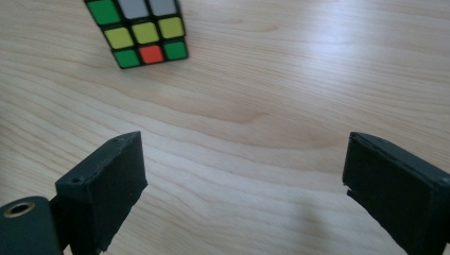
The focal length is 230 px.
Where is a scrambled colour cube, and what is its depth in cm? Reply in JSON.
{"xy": [139, 29], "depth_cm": 15.7}
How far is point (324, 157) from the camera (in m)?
0.134
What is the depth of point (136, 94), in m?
0.169
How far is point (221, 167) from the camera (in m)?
0.134
